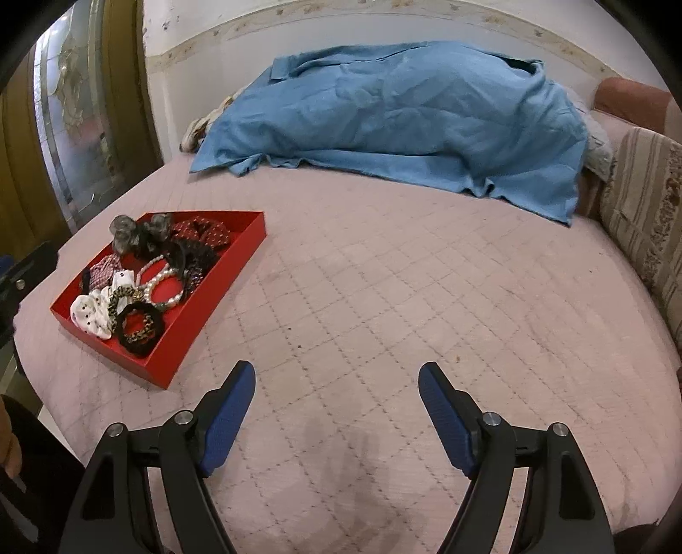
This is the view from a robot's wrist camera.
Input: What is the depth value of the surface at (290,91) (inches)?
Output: 21.8 in
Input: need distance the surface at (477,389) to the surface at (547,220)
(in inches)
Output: 17.0 in
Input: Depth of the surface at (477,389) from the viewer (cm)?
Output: 17.2 cm
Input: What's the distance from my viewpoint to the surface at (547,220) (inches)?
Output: 15.0 in
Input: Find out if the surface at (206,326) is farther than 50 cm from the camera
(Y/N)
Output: N
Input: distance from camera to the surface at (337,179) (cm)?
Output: 47.4 cm
